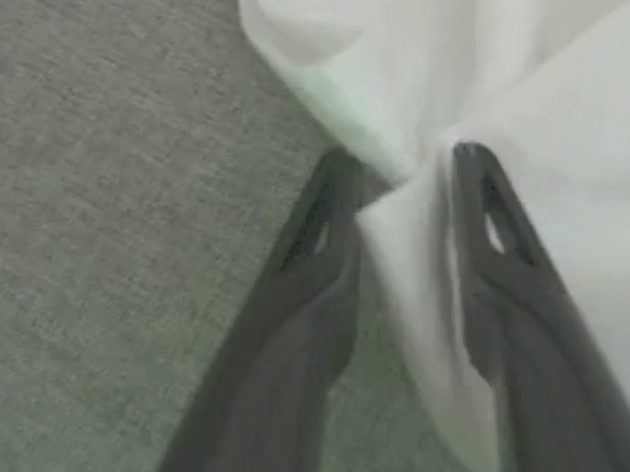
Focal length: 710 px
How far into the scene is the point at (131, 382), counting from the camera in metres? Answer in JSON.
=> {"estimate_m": 0.136}
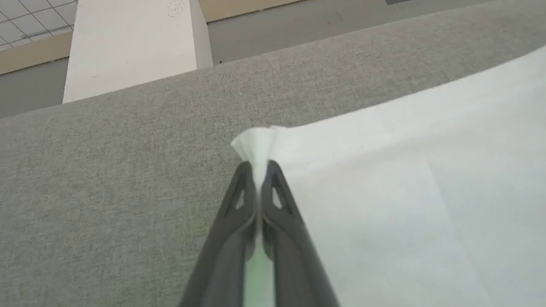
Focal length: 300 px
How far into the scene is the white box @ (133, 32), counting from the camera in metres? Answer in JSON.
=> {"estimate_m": 0.505}
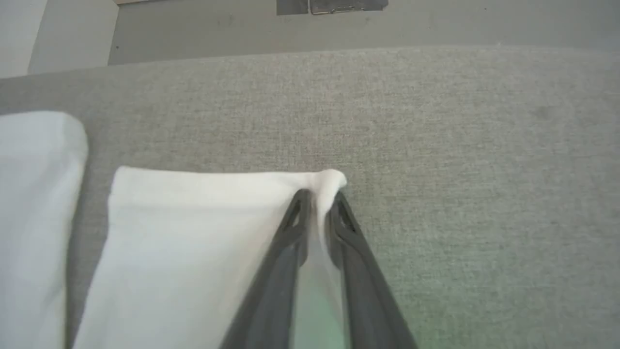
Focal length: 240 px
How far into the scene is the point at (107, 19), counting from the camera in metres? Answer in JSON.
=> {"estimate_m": 0.535}
